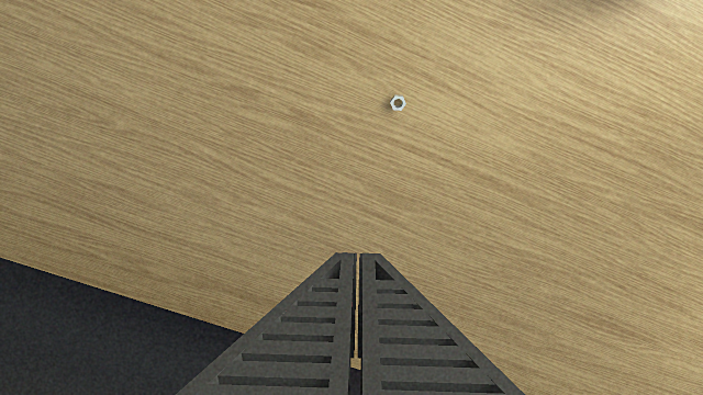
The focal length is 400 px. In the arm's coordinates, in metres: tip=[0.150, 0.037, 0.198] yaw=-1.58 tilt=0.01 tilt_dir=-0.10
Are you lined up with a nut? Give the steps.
Nut: pixel (400, 106)
Spot straight below the gripper: (361, 80)
Gap right in the image: about 0.036 m
Gap up in the image: about -0.023 m
Image right, in the arm's axes = (cos(yaw), sin(yaw)) = (cos(-1.58), sin(-1.58)) = (-0.009, -1.000)
Image up, in the arm's axes = (-sin(yaw), cos(yaw)) = (1.000, -0.009)
Move = gap right * image right + gap up * image up = 0.036 * (-0.009, -1.000) + (-0.023) * (1.000, -0.009) = (-0.023, -0.036) m
Target = tip + move = (0.150, 0.037) + (-0.023, -0.036) = (0.127, 0.001) m
Distance to move = sqrt((-0.023)^2 + (-0.036)^2) = 0.043 m
Lined up (within 0.02 m)? 0.043 >= 0.02, so no
